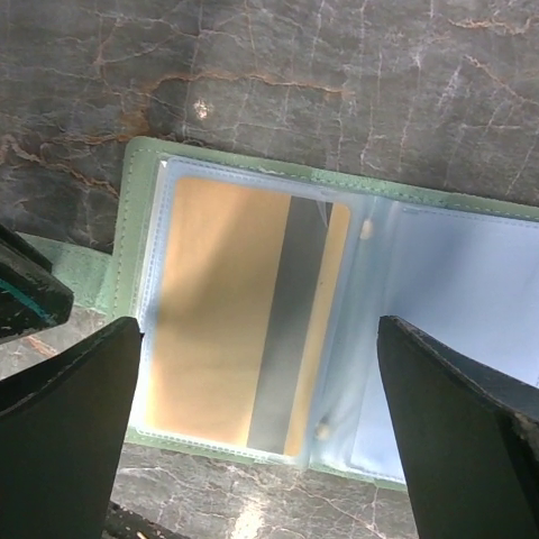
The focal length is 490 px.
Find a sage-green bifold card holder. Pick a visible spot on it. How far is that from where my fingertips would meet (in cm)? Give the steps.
Where the fingertips would meet: at (258, 327), depth: about 14.9 cm
Sage-green bifold card holder: at (273, 252), depth: about 16.0 cm
Forward = object depth - fingertip depth = 16.0 - 14.9 = 1.1 cm
Right of the fingertips: about 0.5 cm
Down from the fingertips: about -2.3 cm
Total distance = sqrt(forward^2 + right^2 + down^2) = sqrt(1.1^2 + 0.5^2 + (-2.3)^2) = 2.6 cm
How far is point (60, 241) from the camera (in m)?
0.17
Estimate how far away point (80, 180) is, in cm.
16.5
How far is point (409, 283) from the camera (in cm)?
15.6
